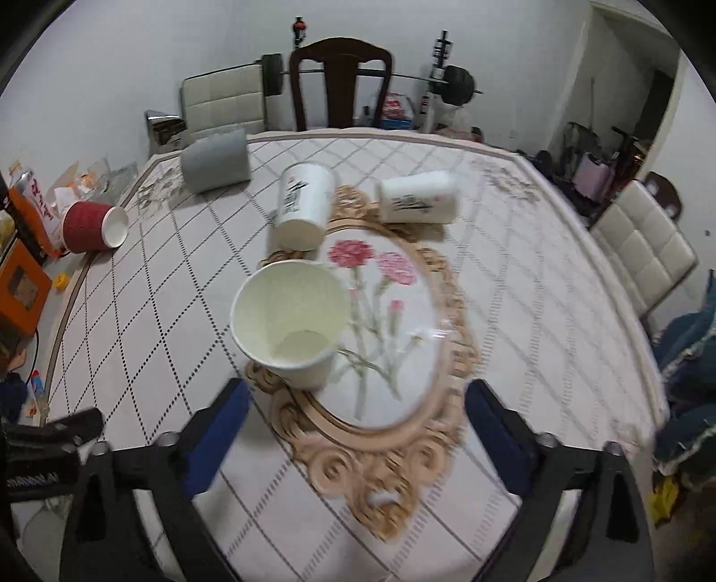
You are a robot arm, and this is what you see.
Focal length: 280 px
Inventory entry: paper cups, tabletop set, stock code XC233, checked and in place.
Please report the distance between the lens and the surface at (x=424, y=228). Measure in mm.
=> 343 mm
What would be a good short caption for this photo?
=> Robot gripper over a table of cups
please estimate depth for the surface at (x=435, y=444)
Measure in mm.
=> 201 mm
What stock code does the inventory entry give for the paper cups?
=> The stock code given is XC233.
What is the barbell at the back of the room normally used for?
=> It is normally used for lifting weights as exercise.
Verify: the surface at (x=573, y=415) has smaller depth from the camera than the grey cup @ (x=217, y=161).
=> yes
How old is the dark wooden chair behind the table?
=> Can't tell from the photo.
